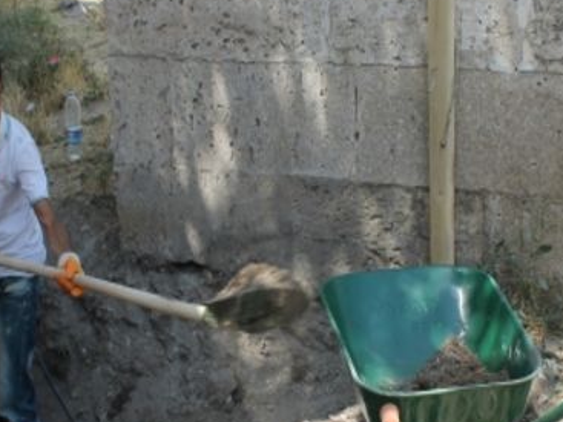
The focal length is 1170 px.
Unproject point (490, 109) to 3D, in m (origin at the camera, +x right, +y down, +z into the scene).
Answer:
(0.88, -0.43, 4.96)

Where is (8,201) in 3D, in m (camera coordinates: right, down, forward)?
(-1.09, -0.04, 4.67)

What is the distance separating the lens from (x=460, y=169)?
16.6 feet

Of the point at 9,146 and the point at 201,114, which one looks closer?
the point at 9,146

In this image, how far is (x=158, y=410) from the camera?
535cm

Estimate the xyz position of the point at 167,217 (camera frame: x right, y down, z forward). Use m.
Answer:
(-0.55, 0.03, 5.71)

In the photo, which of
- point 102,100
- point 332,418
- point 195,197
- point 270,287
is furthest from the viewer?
point 102,100

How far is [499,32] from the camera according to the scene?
4866 millimetres

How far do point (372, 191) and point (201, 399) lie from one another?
1217 mm

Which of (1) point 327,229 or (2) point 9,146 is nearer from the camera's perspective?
(2) point 9,146

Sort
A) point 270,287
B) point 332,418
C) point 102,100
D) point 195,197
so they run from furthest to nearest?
point 102,100 → point 195,197 → point 332,418 → point 270,287

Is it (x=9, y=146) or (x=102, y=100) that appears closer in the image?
(x=9, y=146)

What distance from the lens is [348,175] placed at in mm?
5261

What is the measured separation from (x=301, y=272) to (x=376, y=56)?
1.09 m

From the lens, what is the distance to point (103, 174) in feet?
20.9

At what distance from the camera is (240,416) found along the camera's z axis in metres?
5.07

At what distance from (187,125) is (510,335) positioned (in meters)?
2.02

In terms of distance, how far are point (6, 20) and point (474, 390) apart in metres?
6.44

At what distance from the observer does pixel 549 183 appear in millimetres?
4934

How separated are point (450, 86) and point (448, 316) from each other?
107 cm

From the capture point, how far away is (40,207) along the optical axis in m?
4.46

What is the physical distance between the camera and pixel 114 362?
18.4 ft

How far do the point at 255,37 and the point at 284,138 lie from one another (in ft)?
1.55
